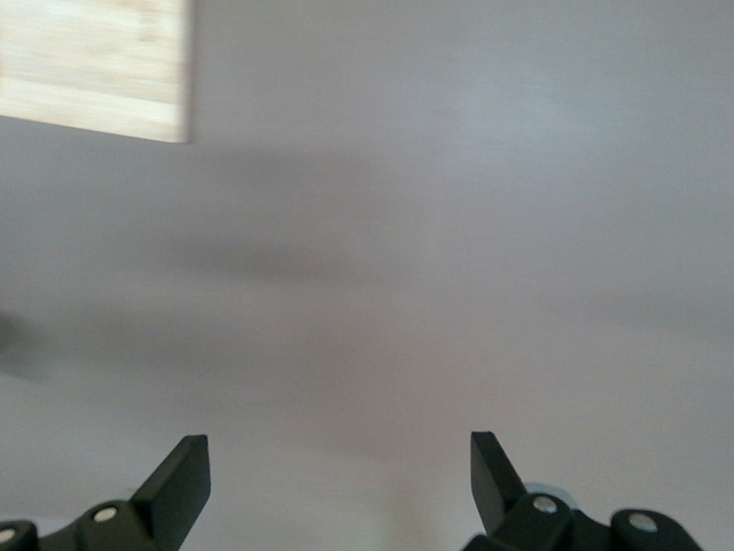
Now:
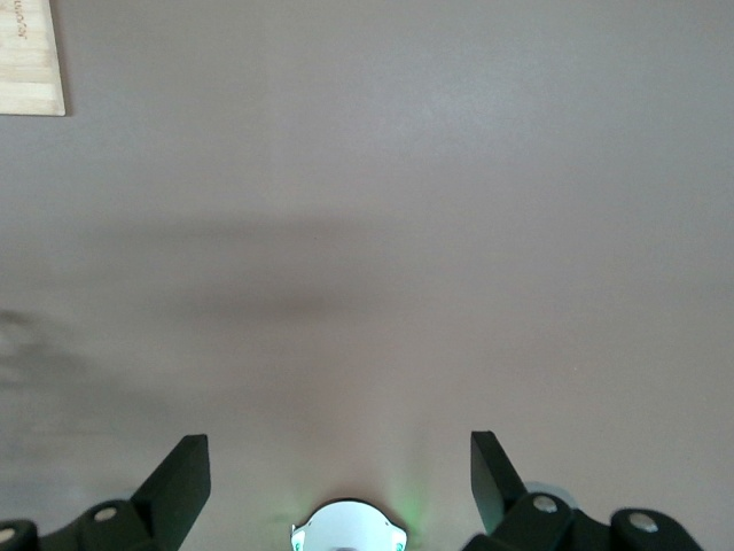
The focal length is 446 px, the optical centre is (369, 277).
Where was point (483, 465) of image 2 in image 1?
on the gripper
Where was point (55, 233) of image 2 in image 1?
[144, 282]
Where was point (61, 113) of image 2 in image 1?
[177, 141]
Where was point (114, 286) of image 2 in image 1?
[206, 351]
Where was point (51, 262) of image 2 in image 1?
[133, 313]
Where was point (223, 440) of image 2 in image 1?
[303, 530]
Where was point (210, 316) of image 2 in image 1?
[317, 399]
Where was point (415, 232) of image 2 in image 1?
[586, 339]
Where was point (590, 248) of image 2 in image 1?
out of view
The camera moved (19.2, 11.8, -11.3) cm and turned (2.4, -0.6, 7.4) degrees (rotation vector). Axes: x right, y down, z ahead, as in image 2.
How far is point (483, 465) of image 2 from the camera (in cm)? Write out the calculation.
Match in image 1: it moves with the camera, so can't triangulate
Depth ≈ 13.1 cm
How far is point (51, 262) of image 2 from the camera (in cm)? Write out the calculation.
Match in image 1: (133, 313)
Lens distortion: small
Without the rotation = (133, 313) rotated by (-2.4, 0.6, -7.4) degrees = (145, 361)
Parallax in y = 361 - 262 = 99 px
Pixels from centre = 361 - 277 = 84 px
Depth = (focal length * move down - pixels from centre * move ahead) / parallax = (446 * 11.8 - 84 * (-11.3)) / 99 = (5262.8 - (-949.2)) / 99 = 6212 / 99 = 62.7 cm
